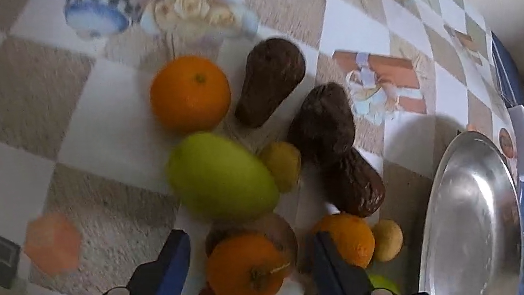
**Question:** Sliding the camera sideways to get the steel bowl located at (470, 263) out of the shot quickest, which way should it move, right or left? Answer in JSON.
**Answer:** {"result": "left"}

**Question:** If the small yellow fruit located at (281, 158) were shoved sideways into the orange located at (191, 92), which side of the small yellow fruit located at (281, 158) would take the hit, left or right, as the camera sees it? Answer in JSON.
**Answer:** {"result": "left"}

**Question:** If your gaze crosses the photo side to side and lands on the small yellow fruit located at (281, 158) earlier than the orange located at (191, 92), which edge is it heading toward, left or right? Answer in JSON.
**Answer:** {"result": "left"}

